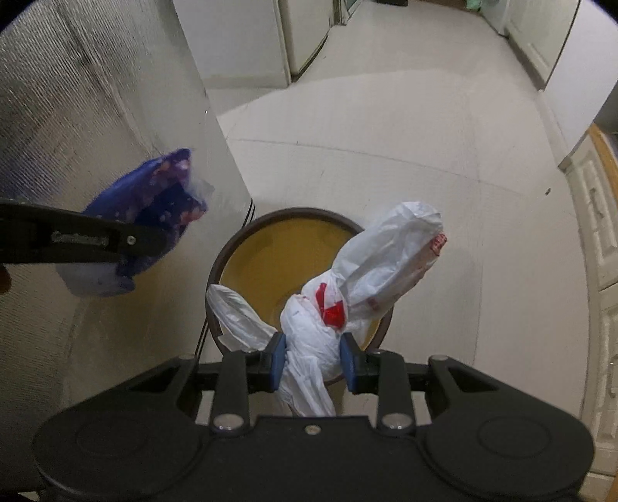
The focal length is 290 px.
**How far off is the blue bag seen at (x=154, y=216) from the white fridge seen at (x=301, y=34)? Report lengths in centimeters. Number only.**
103.9

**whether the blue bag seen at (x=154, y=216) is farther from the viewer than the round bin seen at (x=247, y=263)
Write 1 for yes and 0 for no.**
0

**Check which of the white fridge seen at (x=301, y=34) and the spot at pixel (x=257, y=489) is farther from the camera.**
white fridge seen at (x=301, y=34)

